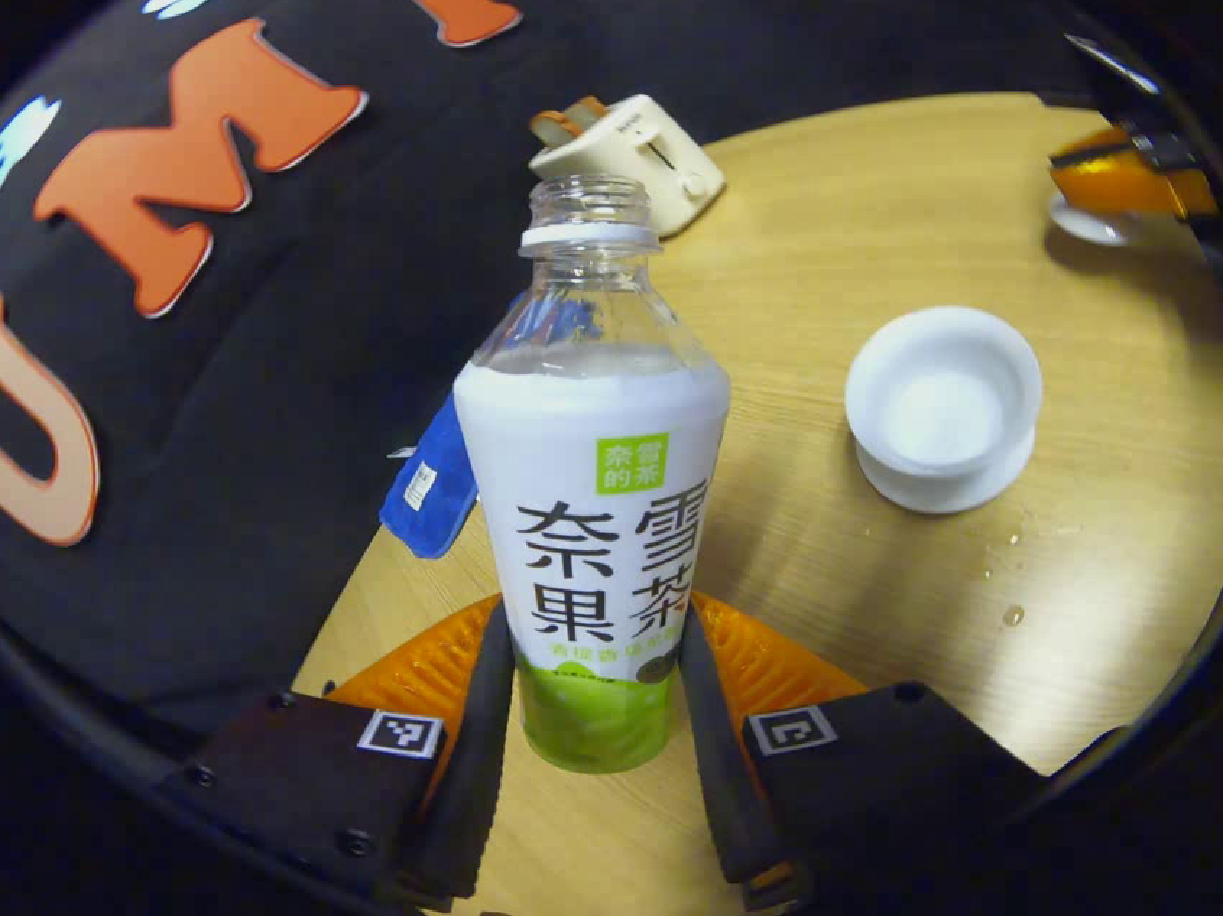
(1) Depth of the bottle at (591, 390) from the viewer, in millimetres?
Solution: Close to 77 mm.
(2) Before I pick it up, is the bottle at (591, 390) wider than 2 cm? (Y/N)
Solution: Y.
